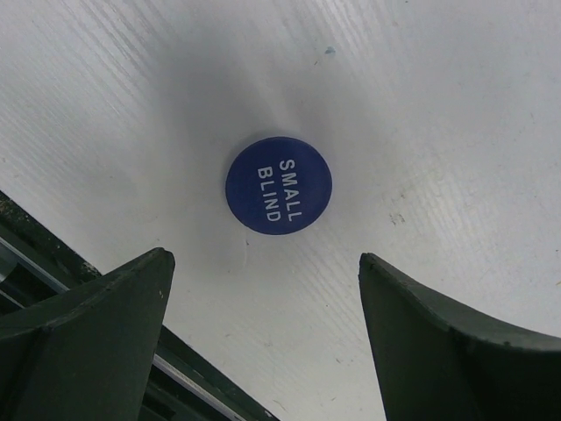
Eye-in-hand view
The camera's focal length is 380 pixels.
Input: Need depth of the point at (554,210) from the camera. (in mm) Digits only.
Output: 193
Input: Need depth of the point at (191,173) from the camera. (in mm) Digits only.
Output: 167
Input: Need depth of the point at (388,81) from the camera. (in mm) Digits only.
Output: 154
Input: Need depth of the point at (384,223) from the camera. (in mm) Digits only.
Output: 189
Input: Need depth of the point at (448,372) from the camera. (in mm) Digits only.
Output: 69
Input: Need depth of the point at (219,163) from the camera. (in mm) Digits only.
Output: 166
